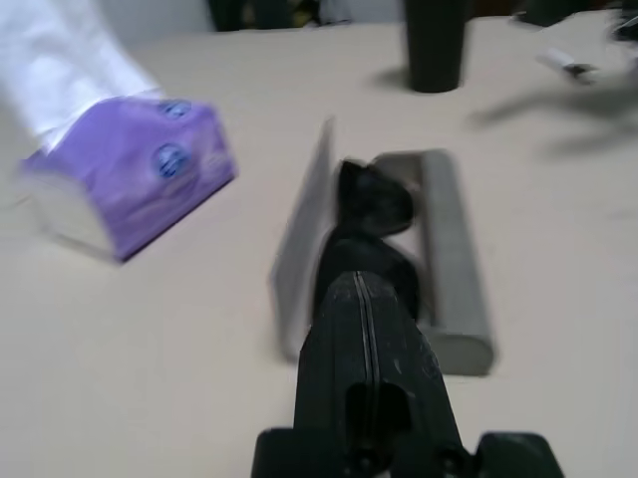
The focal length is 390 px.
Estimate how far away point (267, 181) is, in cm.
31.0
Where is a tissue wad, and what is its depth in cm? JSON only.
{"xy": [138, 161], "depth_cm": 24.4}
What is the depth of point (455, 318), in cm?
15.0
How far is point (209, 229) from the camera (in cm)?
26.7
